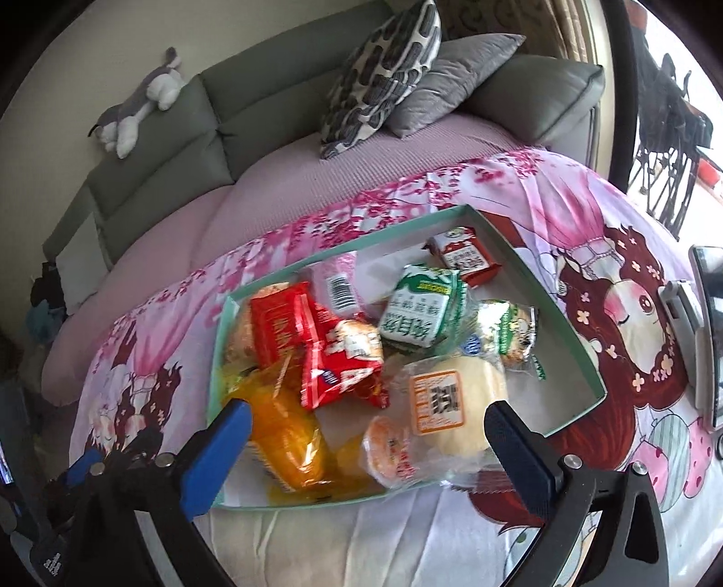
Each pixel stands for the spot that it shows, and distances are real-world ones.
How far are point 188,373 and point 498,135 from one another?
657mm

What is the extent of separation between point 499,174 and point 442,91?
272 millimetres

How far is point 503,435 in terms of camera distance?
0.080 meters

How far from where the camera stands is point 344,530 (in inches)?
5.46

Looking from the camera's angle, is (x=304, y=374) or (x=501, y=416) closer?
(x=501, y=416)

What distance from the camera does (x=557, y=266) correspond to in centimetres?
22.2

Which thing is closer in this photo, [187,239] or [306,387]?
[306,387]

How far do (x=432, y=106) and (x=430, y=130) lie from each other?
0.055 m

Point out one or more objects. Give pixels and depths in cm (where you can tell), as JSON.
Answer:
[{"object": "patterned cushion", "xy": [384, 76]}, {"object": "red packet", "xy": [336, 362], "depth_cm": 15.5}, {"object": "orange packet", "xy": [288, 430], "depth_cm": 14.8}, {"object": "plush toy", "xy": [138, 108]}, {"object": "grey cushion", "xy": [452, 76]}, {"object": "shallow mint-green box", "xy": [571, 337], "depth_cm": 15.4}]

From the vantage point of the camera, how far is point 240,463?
193 mm

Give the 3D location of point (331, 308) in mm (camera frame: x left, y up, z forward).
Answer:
(24, -12, 226)

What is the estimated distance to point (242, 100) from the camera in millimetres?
795

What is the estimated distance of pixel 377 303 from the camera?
0.248m

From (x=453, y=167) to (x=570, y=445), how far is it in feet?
1.306

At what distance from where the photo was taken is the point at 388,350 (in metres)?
0.195

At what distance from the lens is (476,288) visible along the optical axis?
0.234 metres

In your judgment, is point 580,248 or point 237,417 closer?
point 237,417

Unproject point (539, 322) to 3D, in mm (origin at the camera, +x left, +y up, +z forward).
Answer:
(-141, -20, 188)
